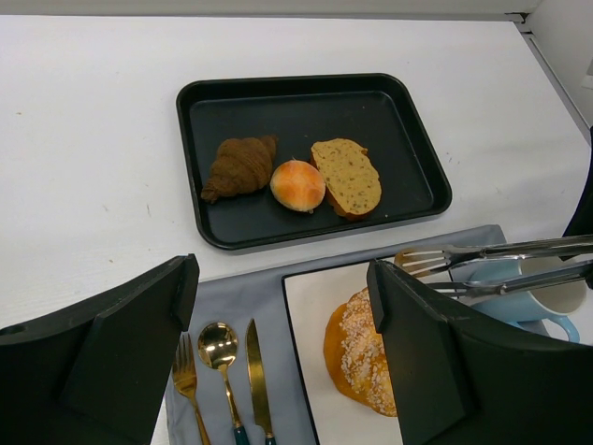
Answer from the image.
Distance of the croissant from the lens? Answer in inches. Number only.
16.7
